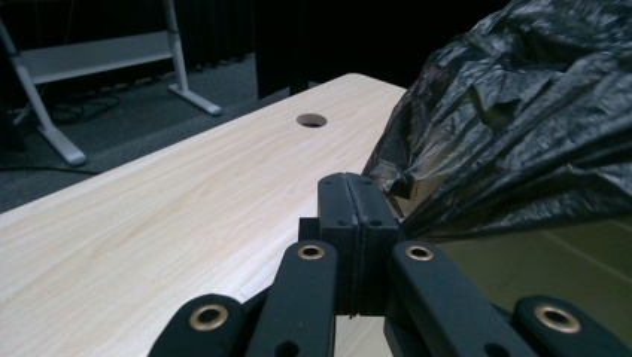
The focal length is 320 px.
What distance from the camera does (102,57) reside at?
1677mm

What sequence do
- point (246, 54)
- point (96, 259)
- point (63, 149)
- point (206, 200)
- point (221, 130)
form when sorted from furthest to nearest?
point (246, 54), point (63, 149), point (221, 130), point (206, 200), point (96, 259)

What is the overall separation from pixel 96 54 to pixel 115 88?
1.595 ft

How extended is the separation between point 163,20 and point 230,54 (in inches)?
25.74

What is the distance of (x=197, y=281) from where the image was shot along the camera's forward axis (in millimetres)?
275

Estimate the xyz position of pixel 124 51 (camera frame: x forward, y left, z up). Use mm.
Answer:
(1739, 1038, 692)

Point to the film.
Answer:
(514,118)

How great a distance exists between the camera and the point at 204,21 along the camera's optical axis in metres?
2.303

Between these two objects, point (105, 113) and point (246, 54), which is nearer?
point (105, 113)

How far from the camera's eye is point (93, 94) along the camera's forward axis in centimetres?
201.9

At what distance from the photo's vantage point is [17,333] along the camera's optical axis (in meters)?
0.233

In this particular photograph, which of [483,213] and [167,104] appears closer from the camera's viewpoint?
[483,213]

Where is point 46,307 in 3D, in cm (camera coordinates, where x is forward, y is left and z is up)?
(24.9, 20.8, -10.0)

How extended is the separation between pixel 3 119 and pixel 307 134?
1.492m

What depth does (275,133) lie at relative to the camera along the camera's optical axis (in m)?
0.485

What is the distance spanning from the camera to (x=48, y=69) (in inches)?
60.83

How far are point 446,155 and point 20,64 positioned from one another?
197.6 cm

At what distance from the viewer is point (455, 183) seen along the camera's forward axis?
0.102m
